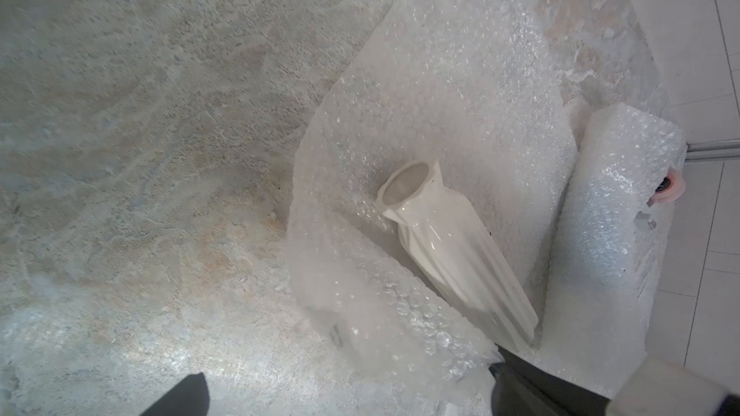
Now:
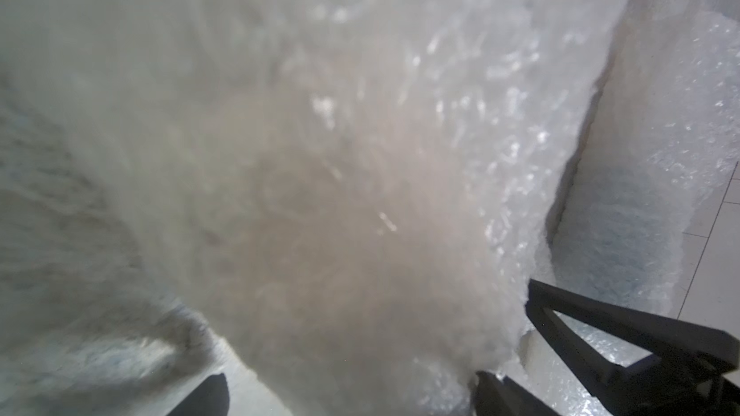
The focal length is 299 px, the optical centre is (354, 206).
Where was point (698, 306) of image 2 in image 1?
[709, 361]
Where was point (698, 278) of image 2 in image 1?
[706, 336]
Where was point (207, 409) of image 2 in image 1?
on the gripper
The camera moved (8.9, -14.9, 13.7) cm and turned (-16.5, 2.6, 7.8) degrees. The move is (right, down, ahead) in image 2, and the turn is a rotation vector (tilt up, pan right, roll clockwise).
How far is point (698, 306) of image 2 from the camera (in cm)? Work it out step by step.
In image 1: (709, 361)
Lens distortion: small, but non-square pixels can throw off triangulation
Depth by eye ≈ 50.1 cm
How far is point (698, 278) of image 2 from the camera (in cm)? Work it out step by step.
In image 1: (706, 336)
Lens distortion: small, but non-square pixels can throw off triangulation
Depth by eye ≈ 50.8 cm
